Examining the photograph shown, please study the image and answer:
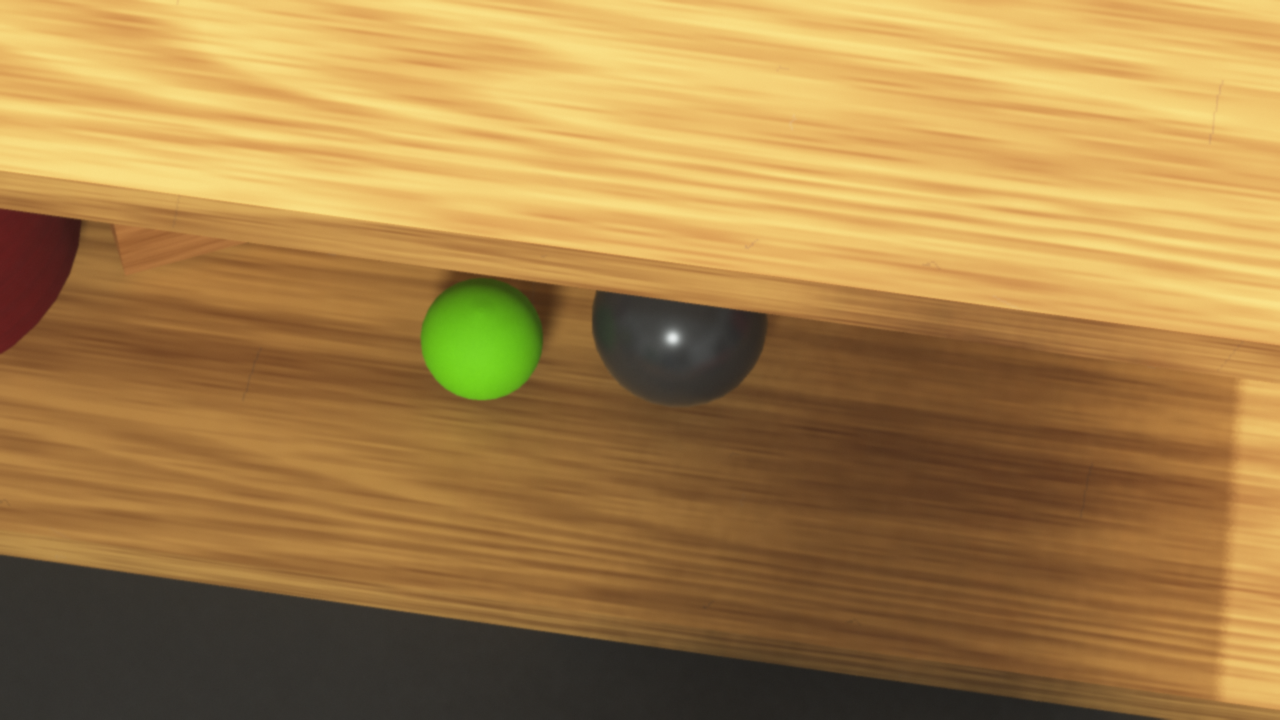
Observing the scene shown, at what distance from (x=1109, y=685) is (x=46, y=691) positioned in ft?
0.78

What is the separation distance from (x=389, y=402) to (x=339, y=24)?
0.541 ft

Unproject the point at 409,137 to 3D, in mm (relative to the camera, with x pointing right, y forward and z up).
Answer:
(-42, 624, 41)

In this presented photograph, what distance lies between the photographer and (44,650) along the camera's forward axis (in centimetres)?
76.8

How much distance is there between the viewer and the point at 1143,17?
640 millimetres

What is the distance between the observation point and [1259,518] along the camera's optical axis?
2.545 ft

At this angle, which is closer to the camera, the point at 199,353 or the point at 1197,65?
the point at 1197,65

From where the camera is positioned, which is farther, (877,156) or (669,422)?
(669,422)

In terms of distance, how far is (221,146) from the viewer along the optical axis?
0.62 meters

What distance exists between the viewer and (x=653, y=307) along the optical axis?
75.3 centimetres

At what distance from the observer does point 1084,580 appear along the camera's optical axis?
767mm

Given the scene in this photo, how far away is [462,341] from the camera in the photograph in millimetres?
762

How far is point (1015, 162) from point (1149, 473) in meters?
0.17

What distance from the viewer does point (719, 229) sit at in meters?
0.62

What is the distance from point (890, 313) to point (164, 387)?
0.23 m

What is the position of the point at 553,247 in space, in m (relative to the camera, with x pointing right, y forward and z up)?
(-0.016, 0.615, 0.020)

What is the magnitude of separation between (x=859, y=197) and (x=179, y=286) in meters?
0.23

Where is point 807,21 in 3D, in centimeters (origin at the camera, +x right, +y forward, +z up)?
(3.1, 63.8, 6.3)

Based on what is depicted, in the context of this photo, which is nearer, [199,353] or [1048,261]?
[1048,261]

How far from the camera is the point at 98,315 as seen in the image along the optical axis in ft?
2.59

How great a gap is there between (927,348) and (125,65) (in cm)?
23.6
